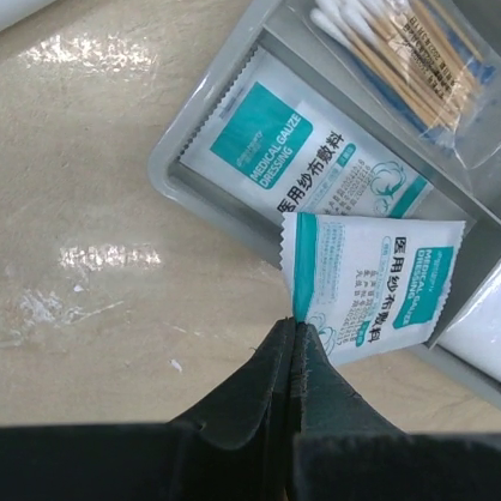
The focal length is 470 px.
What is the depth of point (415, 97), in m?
0.215
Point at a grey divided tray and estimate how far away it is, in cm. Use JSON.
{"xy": [170, 170], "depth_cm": 17.7}
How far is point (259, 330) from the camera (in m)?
0.234
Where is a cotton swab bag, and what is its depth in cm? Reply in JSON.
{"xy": [410, 38], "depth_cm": 20.0}
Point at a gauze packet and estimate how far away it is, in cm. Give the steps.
Location: (308, 158)
Endpoints: (269, 218), (346, 117)
Apparent size = √((346 - 269)² + (218 - 117)²) = 127 px
True size ≈ 5.8 cm
Distance = focal length · true size / apparent size = 470 · 5.8 / 127 = 21.5 cm
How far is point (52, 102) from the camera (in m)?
0.188
